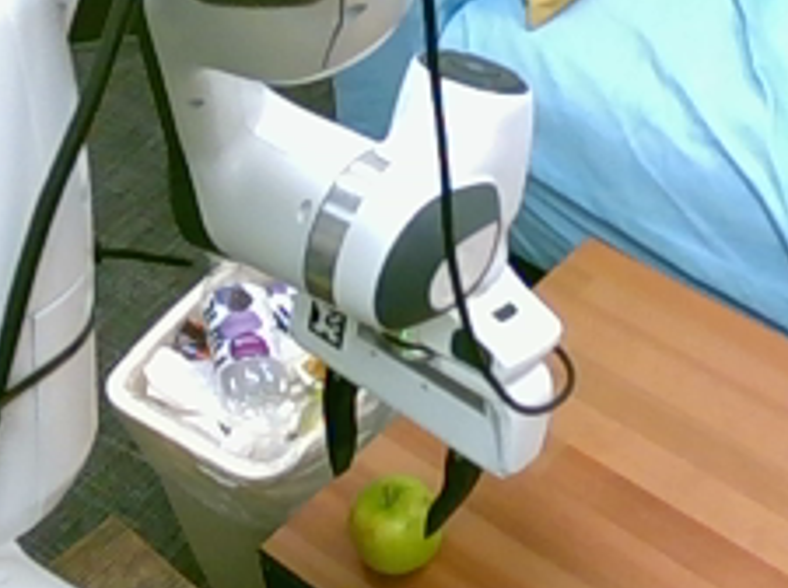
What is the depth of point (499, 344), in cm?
86.3
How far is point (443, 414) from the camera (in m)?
0.925
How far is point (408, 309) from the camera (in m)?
0.770
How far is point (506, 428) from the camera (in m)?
0.887
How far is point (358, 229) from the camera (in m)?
0.752
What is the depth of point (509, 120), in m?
0.809
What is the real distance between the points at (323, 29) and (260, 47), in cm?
3.2
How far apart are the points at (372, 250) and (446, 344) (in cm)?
14.1
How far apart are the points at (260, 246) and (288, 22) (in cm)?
24.1
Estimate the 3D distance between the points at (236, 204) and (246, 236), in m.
0.019
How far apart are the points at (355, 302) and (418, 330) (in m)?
0.111
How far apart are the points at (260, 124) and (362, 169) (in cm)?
6.6
